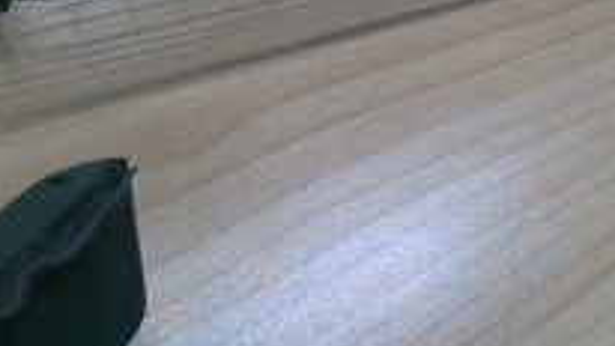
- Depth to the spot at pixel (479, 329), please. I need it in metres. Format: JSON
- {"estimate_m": 0.136}
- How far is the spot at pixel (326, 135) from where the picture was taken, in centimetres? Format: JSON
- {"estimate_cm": 16.0}
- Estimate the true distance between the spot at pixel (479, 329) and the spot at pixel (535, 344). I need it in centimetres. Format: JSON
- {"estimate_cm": 1.3}
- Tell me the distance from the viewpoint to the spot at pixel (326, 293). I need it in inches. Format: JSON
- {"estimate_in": 5.3}
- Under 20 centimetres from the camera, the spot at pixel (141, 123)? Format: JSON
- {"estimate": true}
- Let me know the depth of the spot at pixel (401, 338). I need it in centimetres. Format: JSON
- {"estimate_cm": 13.2}
